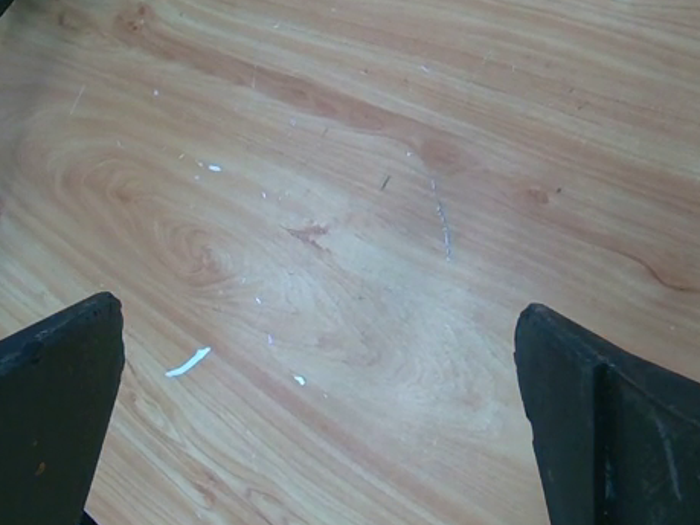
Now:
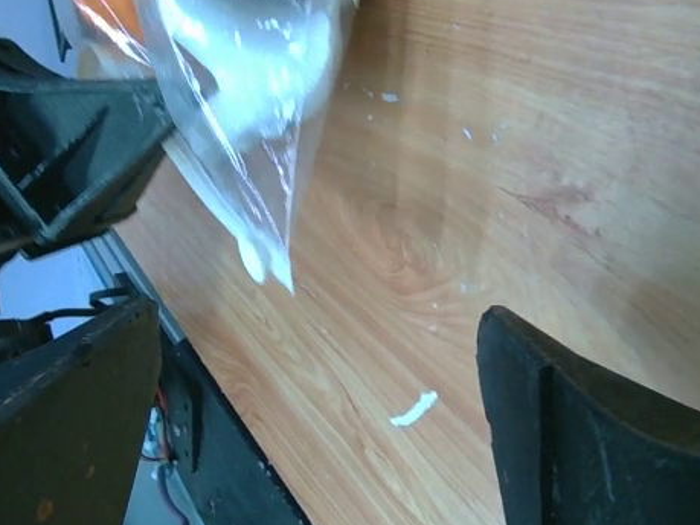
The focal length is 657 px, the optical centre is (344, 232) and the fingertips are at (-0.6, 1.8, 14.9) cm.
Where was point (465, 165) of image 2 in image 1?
[259, 211]
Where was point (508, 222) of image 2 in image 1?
[279, 242]
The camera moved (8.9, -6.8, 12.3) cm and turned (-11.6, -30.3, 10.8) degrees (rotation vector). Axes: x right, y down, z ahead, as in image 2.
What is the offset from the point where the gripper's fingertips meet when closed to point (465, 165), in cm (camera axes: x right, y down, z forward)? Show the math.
Match in image 1: (259, 211)
Lens distortion: small
Without the rotation = (259, 211) rotated by (11.6, 30.3, -10.8) degrees = (607, 48)
Disparity in x = 607 - 465 = 142 px
Pixels from centre = 607 - 344 = 263 px
Depth = (focal length * move right - pixels from centre * move ahead) / disparity = (657 * 8.9 - 263 * 12.3) / 142 = (5847.3 - 3234.9) / 142 = 2612.4 / 142 = 18.4 cm
Right of the camera = (x - centre x) * depth / focal length = (465 - 344) * 18.4 / 657 = 3.4 cm
Down from the camera = (y - centre y) * depth / focal length = (165 - 232) * 18.4 / 657 = -1.9 cm
From the fingertips = (right, down, depth) - fingertips = (3.4, -1.9, 18.4) - (-0.6, 1.8, 14.9) = (4.0, -3.7, 3.5) cm
Between the fingers? no
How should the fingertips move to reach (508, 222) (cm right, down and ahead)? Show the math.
Match in image 1: (279, 242)
Lens distortion: small
Without the rotation = (279, 242) rotated by (11.6, 30.3, -10.8) degrees = (636, 77)
Disparity in y = 77 - 222 = -145 px
Pixels from centre = 77 - 232 = -155 px
Depth = (focal length * move down - pixels from centre * move ahead) / disparity = (657 * (-6.8) - (-155) * 12.3) / (-145) = (-4467.6 - (-1906.5)) / (-145) = -2561.1 / (-145) = 17.7 cm
Right of the camera = (x - centre x) * depth / focal length = (508 - 344) * 17.7 / 657 = 4.4 cm
Down from the camera = (y - centre y) * depth / focal length = (222 - 232) * 17.7 / 657 = -0.3 cm
From the fingertips = (right, down, depth) - fingertips = (4.4, -0.3, 17.7) - (-0.6, 1.8, 14.9) = (5.0, -2.1, 2.8) cm
Between the fingers? no
